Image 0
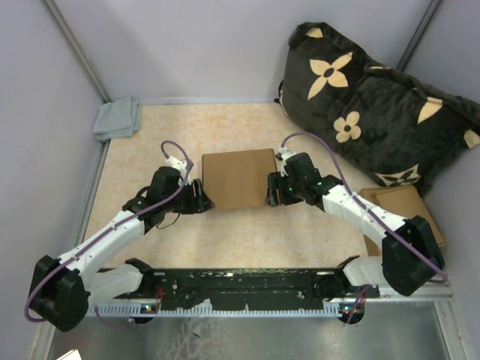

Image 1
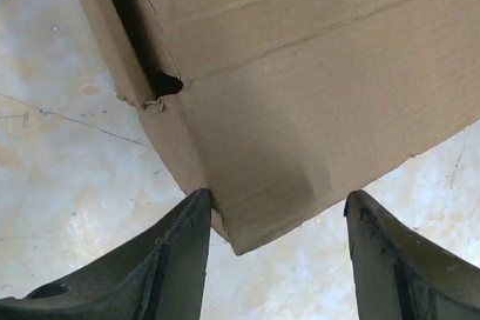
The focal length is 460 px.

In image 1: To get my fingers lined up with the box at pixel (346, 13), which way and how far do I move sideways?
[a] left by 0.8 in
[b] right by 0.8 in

b

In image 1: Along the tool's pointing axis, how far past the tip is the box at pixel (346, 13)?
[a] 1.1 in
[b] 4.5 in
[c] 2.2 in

c

